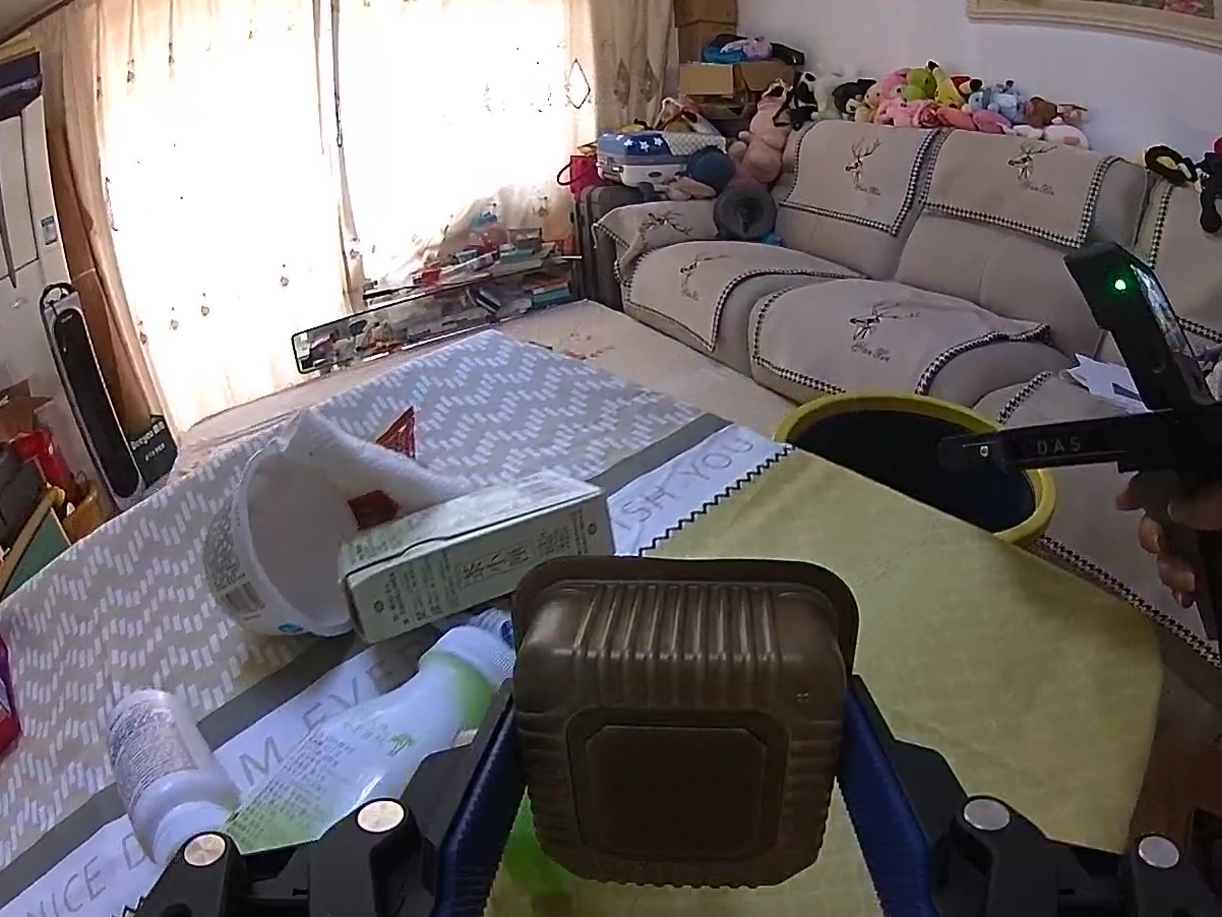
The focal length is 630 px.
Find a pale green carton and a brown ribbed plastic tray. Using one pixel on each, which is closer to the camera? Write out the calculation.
Pale green carton: at (477, 564), depth ≈ 25.8 cm
Brown ribbed plastic tray: at (680, 676), depth ≈ 10.0 cm
Comparison: 10.0 < 25.8
Closer: brown ribbed plastic tray
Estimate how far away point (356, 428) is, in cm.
42.3
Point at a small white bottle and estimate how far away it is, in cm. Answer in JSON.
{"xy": [162, 757], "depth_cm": 17.2}
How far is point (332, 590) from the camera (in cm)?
28.1
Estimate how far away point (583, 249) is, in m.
2.611
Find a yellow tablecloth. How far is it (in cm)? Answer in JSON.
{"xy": [883, 605], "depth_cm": 29.0}
